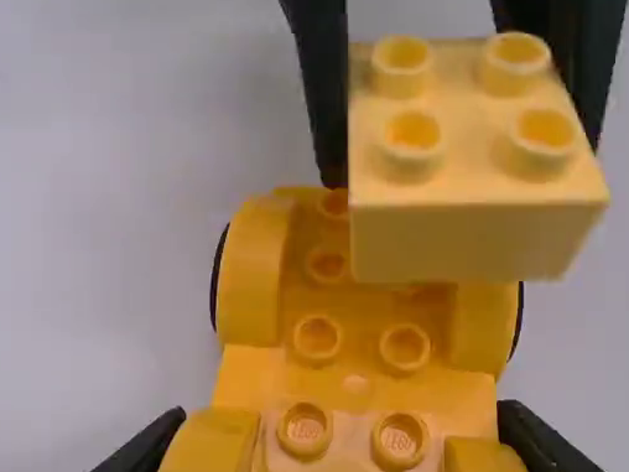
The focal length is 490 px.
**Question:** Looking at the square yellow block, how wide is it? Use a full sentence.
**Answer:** From the image, the width of the square yellow block is estimated at 3.1 centimeters.

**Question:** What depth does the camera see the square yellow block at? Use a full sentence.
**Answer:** In this image, the depth of the square yellow block is roughly 6.3 centimeters.

